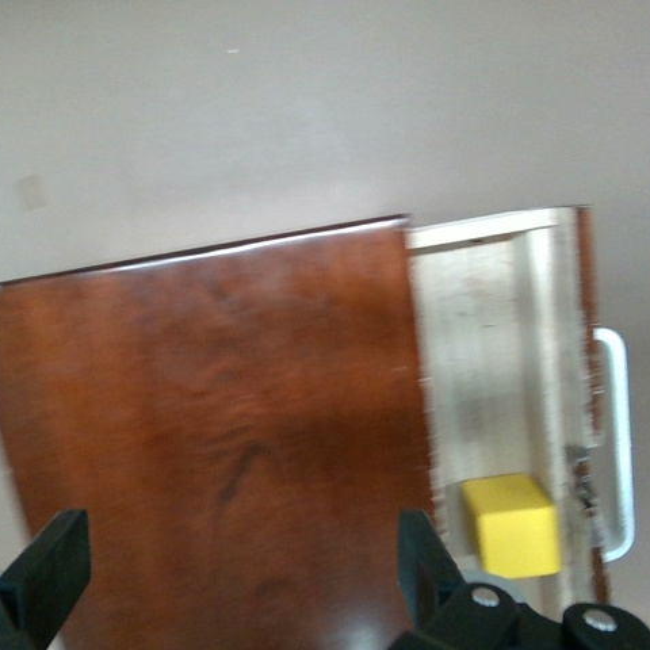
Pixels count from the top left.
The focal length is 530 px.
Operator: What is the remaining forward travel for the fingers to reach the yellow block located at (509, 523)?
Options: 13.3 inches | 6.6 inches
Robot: 6.6 inches
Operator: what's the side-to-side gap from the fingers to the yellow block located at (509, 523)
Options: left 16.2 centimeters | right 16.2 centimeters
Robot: right 16.2 centimeters
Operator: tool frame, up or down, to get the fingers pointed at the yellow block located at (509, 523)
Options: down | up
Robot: down
